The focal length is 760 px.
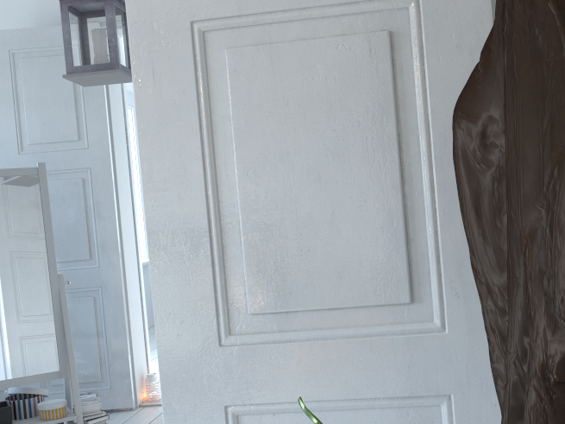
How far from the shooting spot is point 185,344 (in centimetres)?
144

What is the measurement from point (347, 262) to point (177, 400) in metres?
0.42

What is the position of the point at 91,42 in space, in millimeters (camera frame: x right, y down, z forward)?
(-735, -649, 2989)

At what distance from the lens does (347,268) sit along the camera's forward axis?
1.39 meters

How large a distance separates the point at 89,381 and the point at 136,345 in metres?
0.35

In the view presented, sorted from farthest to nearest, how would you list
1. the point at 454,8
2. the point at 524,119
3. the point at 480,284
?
the point at 454,8 → the point at 480,284 → the point at 524,119

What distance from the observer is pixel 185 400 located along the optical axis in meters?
1.44

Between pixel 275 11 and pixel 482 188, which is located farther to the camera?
pixel 275 11

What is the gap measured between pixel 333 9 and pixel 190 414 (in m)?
0.79

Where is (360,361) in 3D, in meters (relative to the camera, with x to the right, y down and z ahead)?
(0.14, 0.27, 1.39)

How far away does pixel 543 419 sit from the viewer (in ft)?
3.12

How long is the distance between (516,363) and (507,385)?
33mm

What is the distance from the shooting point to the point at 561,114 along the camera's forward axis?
3.08 ft

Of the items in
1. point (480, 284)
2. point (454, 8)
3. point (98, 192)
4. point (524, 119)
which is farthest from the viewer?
point (98, 192)

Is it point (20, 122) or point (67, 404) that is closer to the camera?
point (67, 404)

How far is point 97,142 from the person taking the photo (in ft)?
15.3

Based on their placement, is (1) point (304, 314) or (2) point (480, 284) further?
(1) point (304, 314)

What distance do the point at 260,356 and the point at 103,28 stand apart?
6.41 ft

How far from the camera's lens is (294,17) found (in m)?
1.40

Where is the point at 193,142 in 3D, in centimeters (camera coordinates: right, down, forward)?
(-16, -13, 143)

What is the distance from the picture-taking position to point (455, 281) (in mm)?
1356

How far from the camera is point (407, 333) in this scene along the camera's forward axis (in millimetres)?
1375

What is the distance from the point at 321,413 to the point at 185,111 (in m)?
0.61
